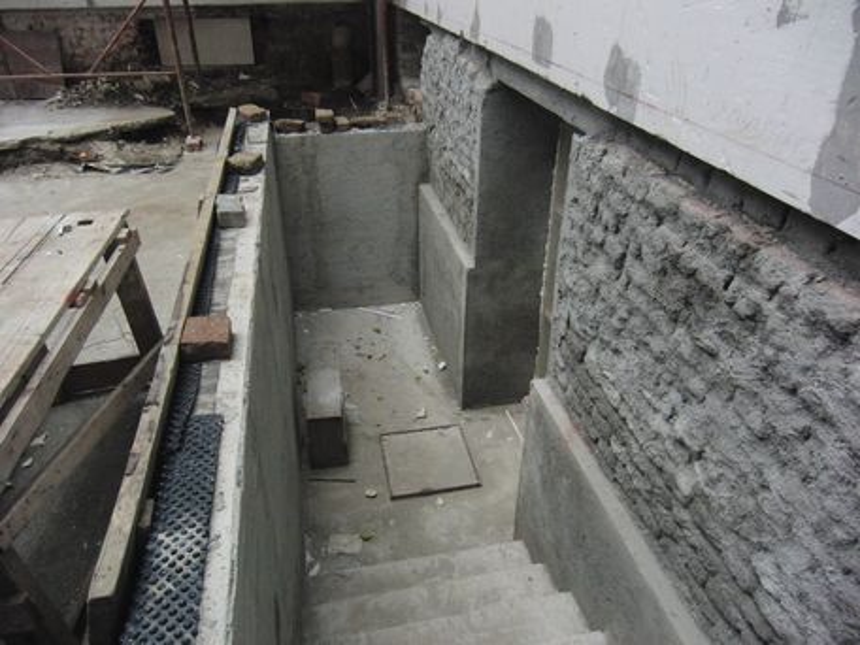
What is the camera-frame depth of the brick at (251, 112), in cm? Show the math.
Edge pixels: (238, 112), (268, 112)
Physical span across the view ≈ 21.2 cm
Span in the image = 268 - 238 = 30 px
Focal length ≈ 600 px
Distance = focal length * physical span / span in the image = 600 * 21.2 / 30 = 424.0 cm
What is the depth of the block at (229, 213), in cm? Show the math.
Edge pixels: (231, 193), (231, 228)
Physical span across the view ≈ 14.5 cm
Span in the image = 228 - 193 = 35 px
Distance = focal length * physical span / span in the image = 600 * 14.5 / 35 = 248.6 cm
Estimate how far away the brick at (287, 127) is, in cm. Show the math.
Edge pixels: (273, 126), (305, 126)
Physical span across the view ≈ 25.0 cm
Span in the image = 305 - 273 = 32 px
Distance = focal length * physical span / span in the image = 600 * 25.0 / 32 = 468.8 cm
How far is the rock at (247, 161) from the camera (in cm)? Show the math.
Edge pixels: (225, 162), (264, 162)
Physical span across the view ≈ 19.8 cm
Span in the image = 264 - 225 = 39 px
Distance = focal length * physical span / span in the image = 600 * 19.8 / 39 = 304.6 cm
